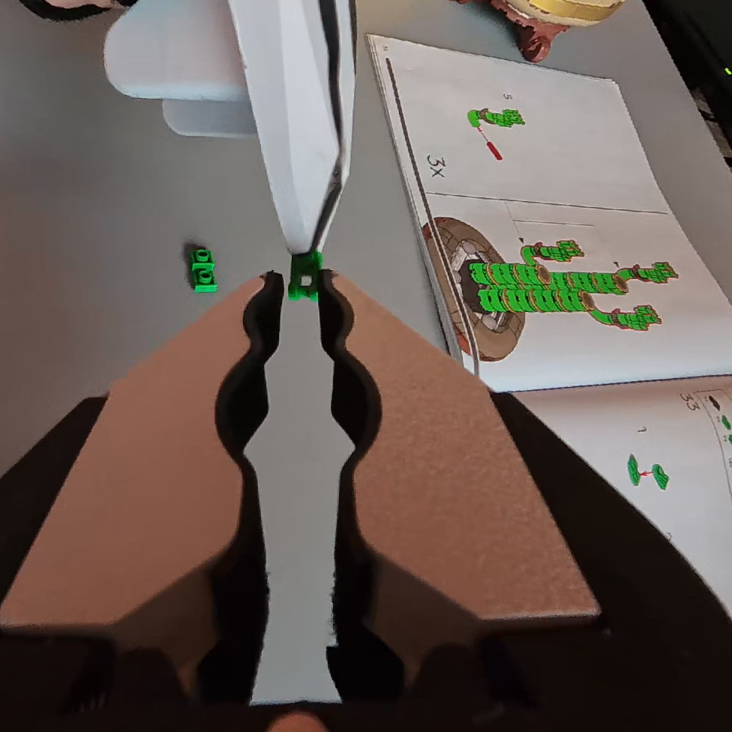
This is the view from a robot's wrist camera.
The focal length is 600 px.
**Question:** What is the direct line distance between the open instruction booklet at (x=562, y=205) and the spot at pixel (x=671, y=437)? Tell me briefly.
**Answer:** Around 12.7cm.

**Question:** How much farther than the spot at pixel (x=64, y=158) is the open instruction booklet at (x=562, y=205) from the camera? Tell me briefly.
**Answer:** Around 11.6cm, I think.

**Question:** The spot at pixel (x=644, y=604) and the spot at pixel (x=488, y=542): distance? Tell me briefly.
**Answer:** It's about 1.7cm.

